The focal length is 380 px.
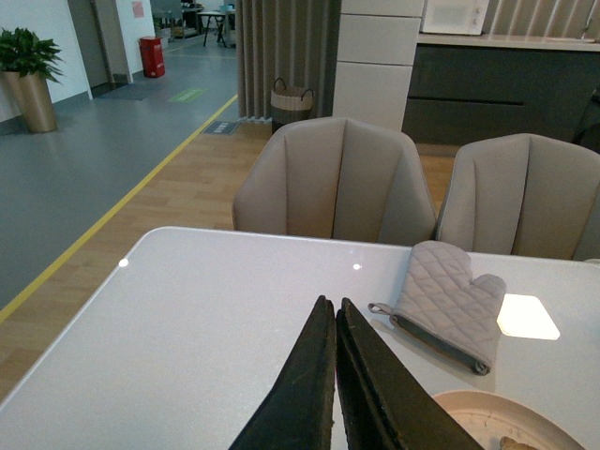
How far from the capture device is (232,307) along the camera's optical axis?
1.939ft

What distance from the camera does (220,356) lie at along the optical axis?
1.663 feet

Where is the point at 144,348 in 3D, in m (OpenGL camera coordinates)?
(-0.215, -0.164, -0.518)

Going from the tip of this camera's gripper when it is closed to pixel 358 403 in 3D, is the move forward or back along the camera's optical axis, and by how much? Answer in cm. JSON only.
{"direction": "back", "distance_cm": 2.9}

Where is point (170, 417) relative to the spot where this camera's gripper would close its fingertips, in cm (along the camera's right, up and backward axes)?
(-15.9, -19.7, -33.0)

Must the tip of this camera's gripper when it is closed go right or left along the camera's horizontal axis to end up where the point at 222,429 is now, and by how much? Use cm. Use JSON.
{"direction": "left", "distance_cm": 9.5}

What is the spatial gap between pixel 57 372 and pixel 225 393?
0.732 feet

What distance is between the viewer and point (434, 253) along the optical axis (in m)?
0.671

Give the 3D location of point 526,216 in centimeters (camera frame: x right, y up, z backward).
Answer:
(51.1, 3.2, -83.5)

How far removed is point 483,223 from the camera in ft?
2.721

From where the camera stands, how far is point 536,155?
2.636ft

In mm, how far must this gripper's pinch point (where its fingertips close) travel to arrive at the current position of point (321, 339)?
23

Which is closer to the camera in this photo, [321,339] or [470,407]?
[321,339]

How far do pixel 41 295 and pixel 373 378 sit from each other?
75.30 inches

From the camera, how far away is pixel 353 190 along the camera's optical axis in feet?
2.790

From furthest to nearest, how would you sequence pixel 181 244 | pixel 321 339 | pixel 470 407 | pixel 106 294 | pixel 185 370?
1. pixel 181 244
2. pixel 106 294
3. pixel 185 370
4. pixel 470 407
5. pixel 321 339

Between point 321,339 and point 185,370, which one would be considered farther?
point 185,370

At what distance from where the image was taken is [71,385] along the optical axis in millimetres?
465

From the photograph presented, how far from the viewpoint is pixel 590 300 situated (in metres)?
0.622

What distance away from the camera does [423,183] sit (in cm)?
80.9

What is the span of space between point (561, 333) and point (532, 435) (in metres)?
0.220

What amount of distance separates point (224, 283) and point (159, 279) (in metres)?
0.112

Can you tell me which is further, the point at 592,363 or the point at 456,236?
the point at 456,236

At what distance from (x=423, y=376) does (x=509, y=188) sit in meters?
0.530

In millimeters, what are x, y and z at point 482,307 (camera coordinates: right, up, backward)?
(271, -115, -551)

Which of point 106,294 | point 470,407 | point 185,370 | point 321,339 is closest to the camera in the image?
point 321,339

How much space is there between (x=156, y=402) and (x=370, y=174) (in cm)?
60.8
